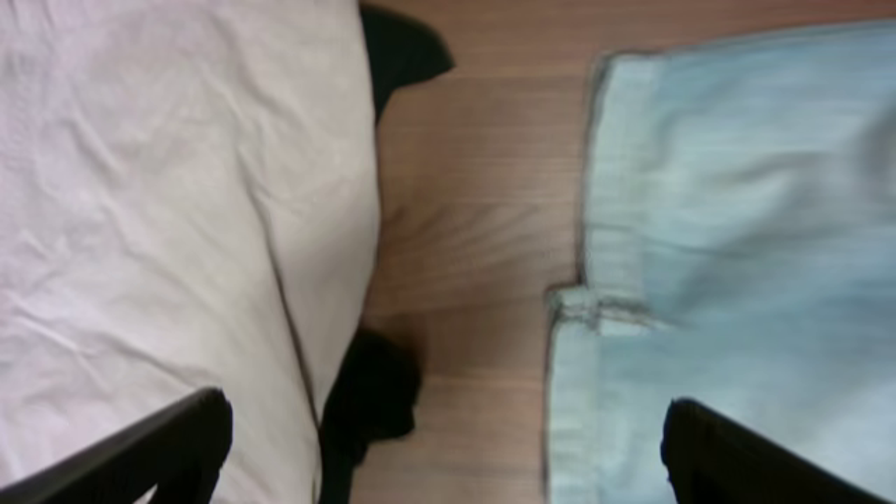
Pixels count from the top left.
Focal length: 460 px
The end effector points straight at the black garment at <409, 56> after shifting 0.028 m left and 0.056 m up.
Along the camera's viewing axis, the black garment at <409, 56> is 0.316 m out.
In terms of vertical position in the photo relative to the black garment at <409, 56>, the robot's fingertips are further down.
